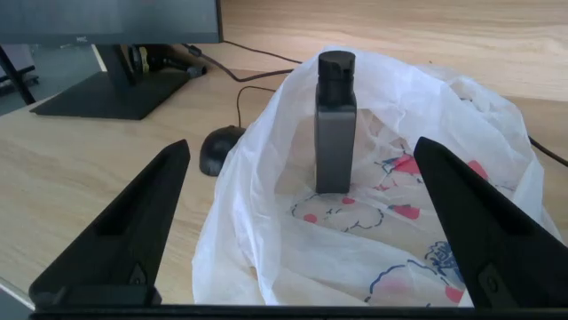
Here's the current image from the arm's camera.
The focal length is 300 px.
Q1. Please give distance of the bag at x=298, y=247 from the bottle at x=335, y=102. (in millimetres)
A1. About 128 mm.

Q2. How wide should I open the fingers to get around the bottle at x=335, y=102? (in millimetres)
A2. About 34 mm.

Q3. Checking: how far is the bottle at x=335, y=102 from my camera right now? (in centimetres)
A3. About 26 cm.

